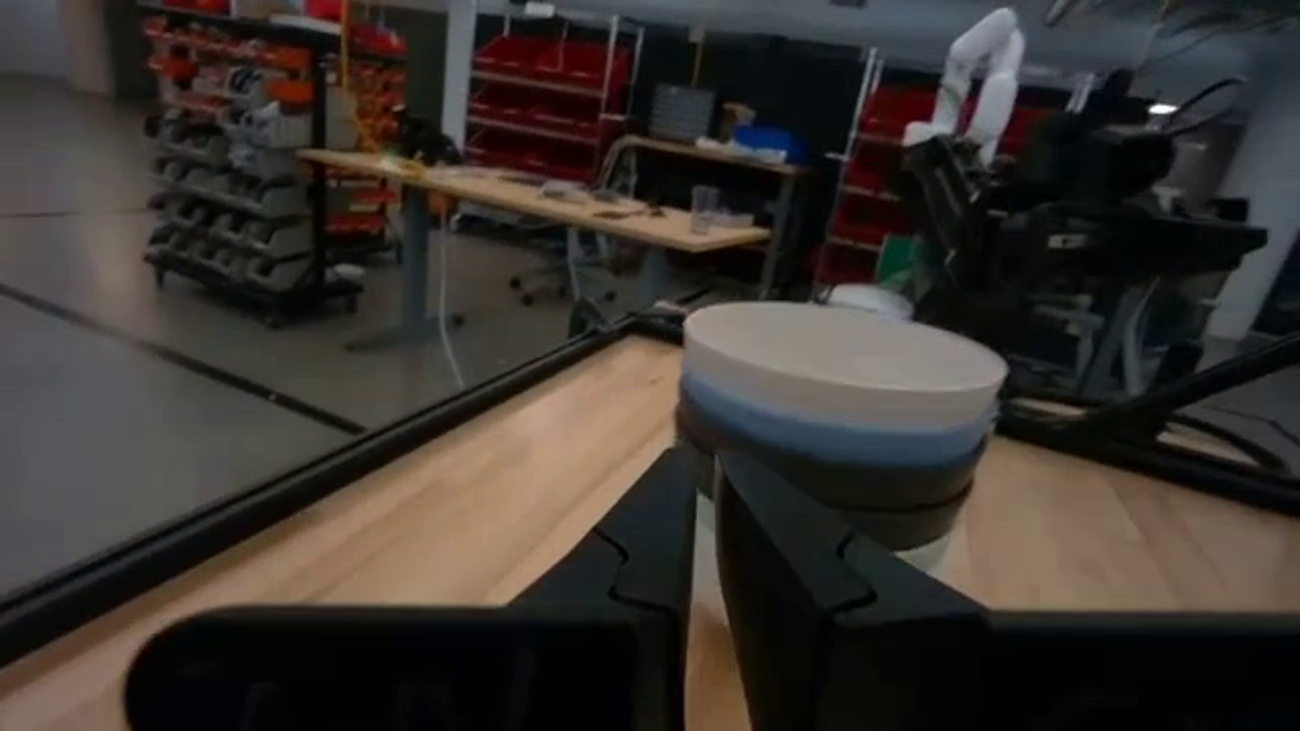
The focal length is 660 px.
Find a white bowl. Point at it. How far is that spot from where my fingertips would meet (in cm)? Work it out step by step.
Where the fingertips would meet: pixel (715, 487), depth ≈ 11.0 cm
White bowl: pixel (833, 364), depth ≈ 28.3 cm
Ahead = object depth - fingertip depth = 28.3 - 11.0 = 17.3 cm
Right of the fingertips ≈ 6.7 cm
Down from the fingertips ≈ -2.3 cm
Total distance = √(ahead² + right² + down²) = √(17.3² + 6.7² + (-2.3)²) = 18.7 cm
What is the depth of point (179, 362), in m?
2.67
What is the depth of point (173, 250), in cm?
340.6
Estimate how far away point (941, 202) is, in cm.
72.5
